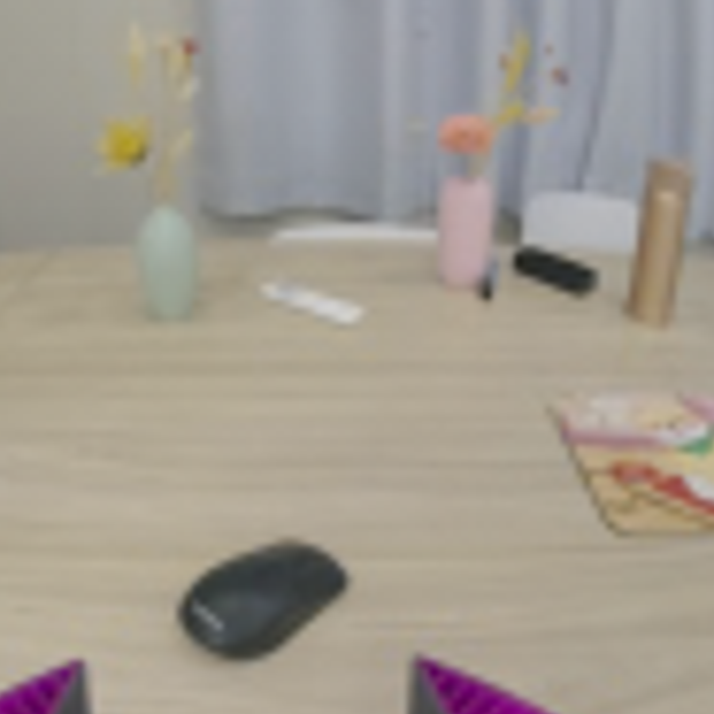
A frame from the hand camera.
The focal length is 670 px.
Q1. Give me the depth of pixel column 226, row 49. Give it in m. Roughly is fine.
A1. It's roughly 1.2 meters from the lens.

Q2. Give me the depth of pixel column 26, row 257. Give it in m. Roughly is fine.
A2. It's roughly 1.0 meters from the lens.

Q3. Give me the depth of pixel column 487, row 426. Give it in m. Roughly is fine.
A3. It's roughly 0.6 meters from the lens.

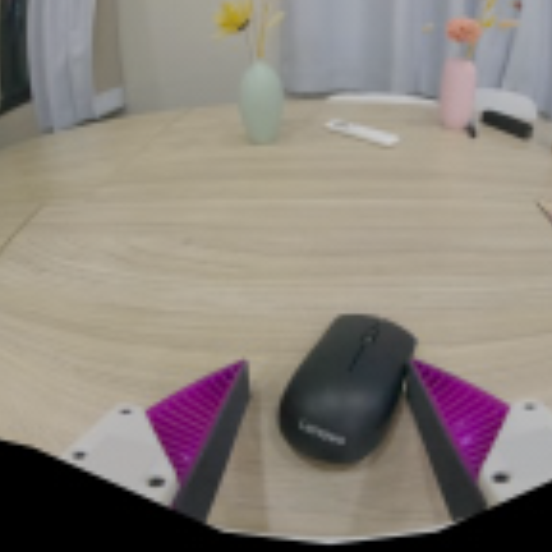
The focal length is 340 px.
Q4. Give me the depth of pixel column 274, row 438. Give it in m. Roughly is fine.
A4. It's roughly 0.2 meters from the lens.

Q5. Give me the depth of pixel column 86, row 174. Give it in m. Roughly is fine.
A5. It's roughly 0.5 meters from the lens.

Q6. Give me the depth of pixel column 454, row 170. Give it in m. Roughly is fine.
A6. It's roughly 0.4 meters from the lens.

